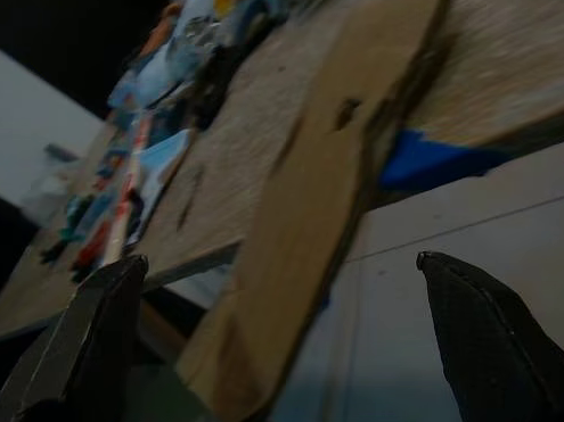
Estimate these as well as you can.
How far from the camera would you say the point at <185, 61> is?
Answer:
approximately 410 mm
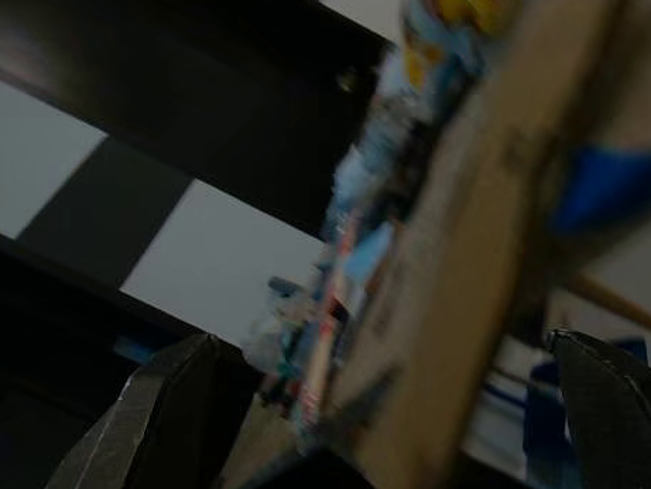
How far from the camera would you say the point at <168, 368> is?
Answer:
approximately 88 mm
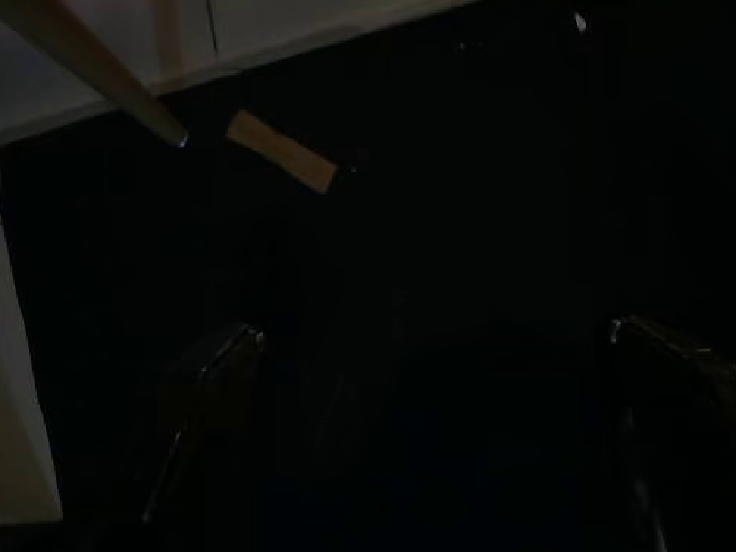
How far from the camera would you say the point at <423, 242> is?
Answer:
approximately 678 mm
